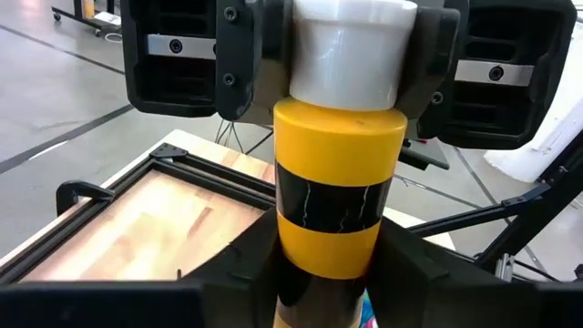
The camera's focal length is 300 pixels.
[request] How far does the surface at (546,79) lie from the point of view of this shot?
[reply] 11.7 centimeters
[request] What distance separates the surface at (480,142) from the surface at (255,251)?
[reply] 10.8 centimeters
[request] Depth estimate for the surface at (480,142), please.
[reply] 12.5 centimeters
[request] Which one is farther, camera-wise: the surface at (128,251) or the surface at (191,15)?
[reply] the surface at (128,251)
[request] How do the surface at (510,147) and the surface at (79,117) compare, which is closer to the camera?
[reply] the surface at (510,147)
[request] Tell me the distance between the camera and the surface at (255,251).
[reply] 7.1 centimeters
[request] Find the real distance, not the image one, between the surface at (546,79) and the surface at (510,147).
[reply] 2.9 centimeters
[request] What's the 3D distance the surface at (191,15) to the surface at (128,251)?
[reply] 42.6 centimeters
